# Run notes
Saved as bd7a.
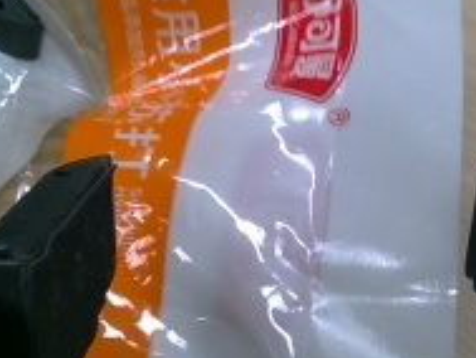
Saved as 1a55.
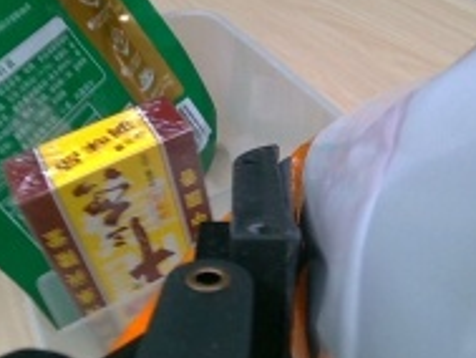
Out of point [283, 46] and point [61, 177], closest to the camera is point [61, 177].
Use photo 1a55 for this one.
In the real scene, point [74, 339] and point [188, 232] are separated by 2.3 inches, point to point.
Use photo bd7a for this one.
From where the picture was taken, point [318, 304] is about 4.5 inches away.
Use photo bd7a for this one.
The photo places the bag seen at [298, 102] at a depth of 5.0 inches.
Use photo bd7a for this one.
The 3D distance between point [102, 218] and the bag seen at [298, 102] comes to 2.3 inches.
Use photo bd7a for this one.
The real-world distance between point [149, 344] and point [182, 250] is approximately 0.8 inches.
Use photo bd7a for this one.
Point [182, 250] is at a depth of 4.8 inches.
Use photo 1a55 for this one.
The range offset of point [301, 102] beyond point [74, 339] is 1.8 inches.
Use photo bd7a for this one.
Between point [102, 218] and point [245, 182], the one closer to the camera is point [102, 218].
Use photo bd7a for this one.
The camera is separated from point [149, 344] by 4.8 inches.
